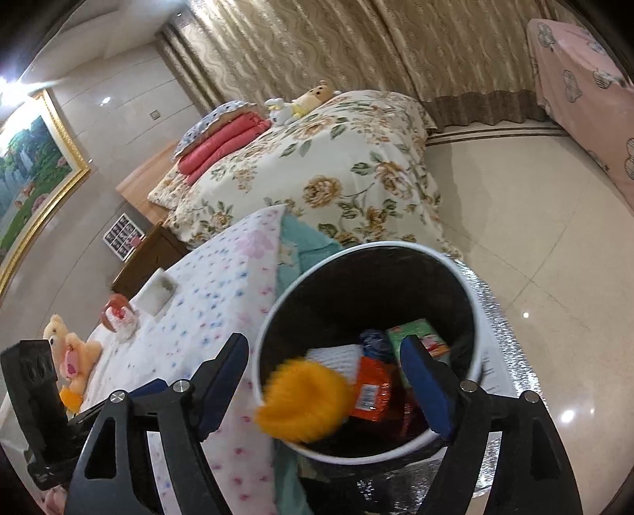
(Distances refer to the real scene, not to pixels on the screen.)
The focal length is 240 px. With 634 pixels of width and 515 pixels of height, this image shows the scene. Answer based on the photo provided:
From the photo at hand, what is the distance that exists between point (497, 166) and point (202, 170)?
5.307 feet

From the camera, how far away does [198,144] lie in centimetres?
117.3

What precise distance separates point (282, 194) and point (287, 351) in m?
0.752

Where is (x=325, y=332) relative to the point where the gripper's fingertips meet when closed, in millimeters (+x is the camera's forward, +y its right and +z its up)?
(158, 3, -36)

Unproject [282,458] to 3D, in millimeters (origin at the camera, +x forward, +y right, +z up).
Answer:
(168, -35, -165)

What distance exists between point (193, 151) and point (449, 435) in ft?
5.251

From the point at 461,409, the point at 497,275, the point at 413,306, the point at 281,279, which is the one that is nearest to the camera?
the point at 461,409

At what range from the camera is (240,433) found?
159 mm

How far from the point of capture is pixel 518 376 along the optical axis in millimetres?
267

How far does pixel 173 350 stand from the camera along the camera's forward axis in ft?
0.857

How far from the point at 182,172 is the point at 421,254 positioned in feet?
5.062

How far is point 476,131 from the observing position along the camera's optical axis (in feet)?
3.925

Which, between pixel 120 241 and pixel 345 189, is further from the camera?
pixel 120 241

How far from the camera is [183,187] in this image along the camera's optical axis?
1428 mm

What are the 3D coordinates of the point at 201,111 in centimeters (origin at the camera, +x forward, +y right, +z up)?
(183.8, -120.5, 160.9)

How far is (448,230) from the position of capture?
2.618 ft

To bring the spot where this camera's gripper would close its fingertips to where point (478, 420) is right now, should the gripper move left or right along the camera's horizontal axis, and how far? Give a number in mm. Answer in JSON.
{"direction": "right", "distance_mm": 47}

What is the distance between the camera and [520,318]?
1.573 ft

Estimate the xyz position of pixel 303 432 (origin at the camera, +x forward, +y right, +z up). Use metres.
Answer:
(0.134, -0.012, -0.104)

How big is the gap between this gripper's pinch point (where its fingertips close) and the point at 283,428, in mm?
73

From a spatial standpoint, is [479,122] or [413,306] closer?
[413,306]

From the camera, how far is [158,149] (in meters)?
1.528

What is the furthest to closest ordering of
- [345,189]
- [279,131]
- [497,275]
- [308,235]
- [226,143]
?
[226,143], [279,131], [345,189], [497,275], [308,235]

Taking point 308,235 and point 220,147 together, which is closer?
point 308,235

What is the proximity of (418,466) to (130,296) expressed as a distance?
1542 millimetres

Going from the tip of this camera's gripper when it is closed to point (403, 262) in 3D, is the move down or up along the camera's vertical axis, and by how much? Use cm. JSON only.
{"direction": "up", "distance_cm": 4.6}

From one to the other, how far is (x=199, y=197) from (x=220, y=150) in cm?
31.7
